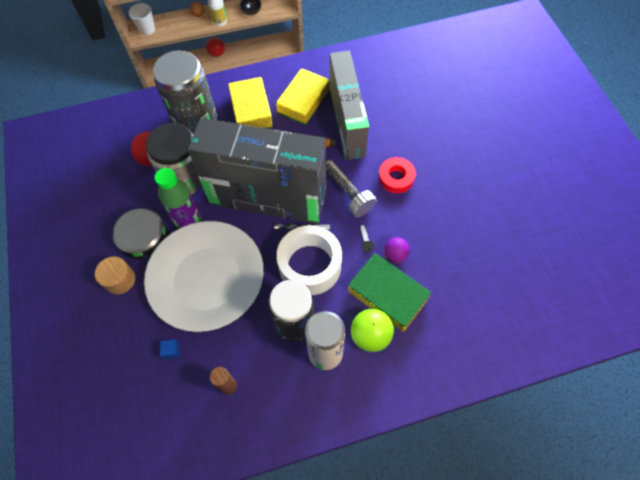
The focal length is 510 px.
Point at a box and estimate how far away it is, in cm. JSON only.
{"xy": [261, 169], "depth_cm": 77.4}
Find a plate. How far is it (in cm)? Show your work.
Position in the image: (203, 276)
Edge pixels: (145, 291), (261, 261)
Apparent span = sqrt((261 - 145)^2 + (291 - 261)^2) = 120 px
True span ≈ 19.3 cm
Depth = focal length * true span / apparent span = 510 * 19.3 / 120 = 82.0 cm
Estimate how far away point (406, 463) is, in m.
1.542
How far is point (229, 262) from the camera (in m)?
0.864
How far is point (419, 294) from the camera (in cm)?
80.6
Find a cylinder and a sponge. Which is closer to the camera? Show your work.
Cylinder: at (115, 275), depth ≈ 81.9 cm
Sponge: at (303, 96), depth ≈ 98.4 cm
Compare the depths: 81.9 < 98.4
Closer to the camera: cylinder
